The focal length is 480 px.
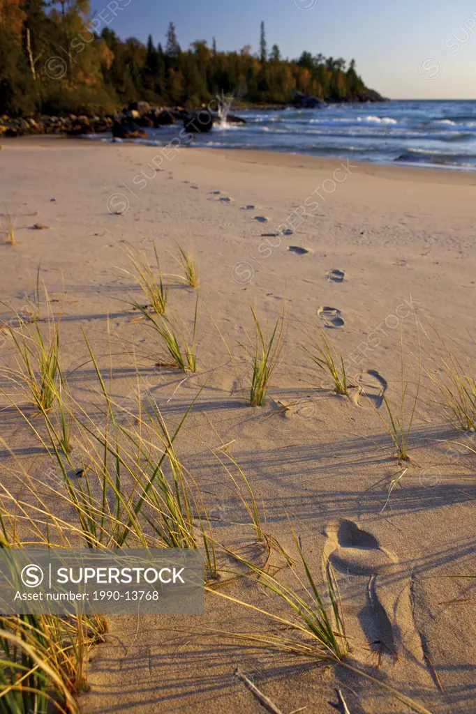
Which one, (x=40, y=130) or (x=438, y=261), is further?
(x=40, y=130)

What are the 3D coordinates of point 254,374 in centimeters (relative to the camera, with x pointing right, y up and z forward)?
(6, -7, 188)

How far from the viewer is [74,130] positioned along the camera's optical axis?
1839 centimetres

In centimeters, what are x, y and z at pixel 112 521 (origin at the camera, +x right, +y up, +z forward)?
(-32, -42, 121)

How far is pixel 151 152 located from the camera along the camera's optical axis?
11.6 m

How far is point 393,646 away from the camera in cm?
104

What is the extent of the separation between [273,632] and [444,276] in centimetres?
291

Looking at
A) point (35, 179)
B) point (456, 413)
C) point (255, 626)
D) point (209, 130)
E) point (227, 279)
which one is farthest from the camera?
point (209, 130)

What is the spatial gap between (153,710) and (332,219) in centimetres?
464

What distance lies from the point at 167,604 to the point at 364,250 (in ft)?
11.1

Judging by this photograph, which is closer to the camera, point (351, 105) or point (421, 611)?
point (421, 611)

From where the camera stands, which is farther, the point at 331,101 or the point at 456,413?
the point at 331,101

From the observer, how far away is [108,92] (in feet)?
95.6

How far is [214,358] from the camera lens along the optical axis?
225 centimetres

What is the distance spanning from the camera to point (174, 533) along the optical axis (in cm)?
114

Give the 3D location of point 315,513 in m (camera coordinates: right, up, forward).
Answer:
(0.23, -0.46, 1.39)

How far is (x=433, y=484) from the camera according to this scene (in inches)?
59.7

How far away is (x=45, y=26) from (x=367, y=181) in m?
23.5

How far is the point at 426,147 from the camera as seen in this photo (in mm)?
13852

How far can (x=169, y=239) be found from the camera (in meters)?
4.07

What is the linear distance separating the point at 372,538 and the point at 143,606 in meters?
0.63

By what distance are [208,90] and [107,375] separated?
5392cm

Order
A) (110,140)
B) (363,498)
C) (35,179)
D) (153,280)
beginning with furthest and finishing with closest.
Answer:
(110,140) → (35,179) → (153,280) → (363,498)
